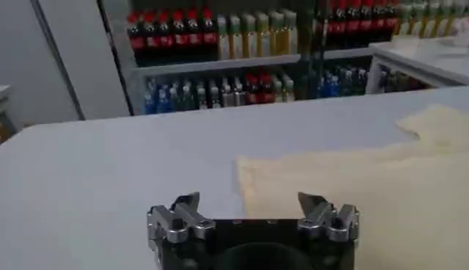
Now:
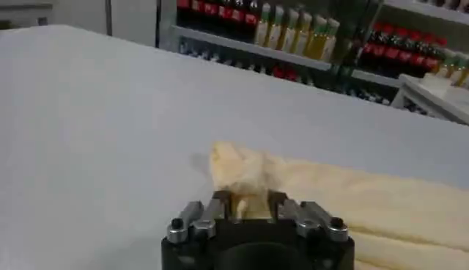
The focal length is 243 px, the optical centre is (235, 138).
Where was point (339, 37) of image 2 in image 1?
[300, 25]
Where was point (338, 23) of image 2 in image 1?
[294, 14]
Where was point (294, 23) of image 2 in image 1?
[253, 27]
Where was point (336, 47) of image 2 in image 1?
[300, 36]
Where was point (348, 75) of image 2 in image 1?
[320, 59]
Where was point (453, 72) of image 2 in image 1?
[413, 24]
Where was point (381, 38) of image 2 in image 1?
[339, 14]
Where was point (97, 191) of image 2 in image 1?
out of view
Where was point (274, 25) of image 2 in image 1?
[234, 36]
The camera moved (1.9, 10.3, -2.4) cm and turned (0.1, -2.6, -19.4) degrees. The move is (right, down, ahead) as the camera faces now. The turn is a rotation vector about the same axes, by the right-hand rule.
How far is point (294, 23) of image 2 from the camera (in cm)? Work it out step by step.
In image 1: (253, 27)
Lens distortion: small
Without the rotation = (253, 27) rotated by (-0.1, 2.6, 19.4) degrees = (300, 41)
Parallax in y = 41 - 23 = 18 px
Pixels from centre = 41 - 138 = -97 px
Depth = (focal length * move down - pixels from centre * move ahead) / parallax = (243 * 10.3 - (-97) * (-2.4)) / 18 = (2502.9 - 232.8) / 18 = 2270.1 / 18 = 126.1 cm
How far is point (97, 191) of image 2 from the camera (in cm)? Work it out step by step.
In image 1: out of view, so can't triangulate
Estimated depth ≈ 21.1 cm
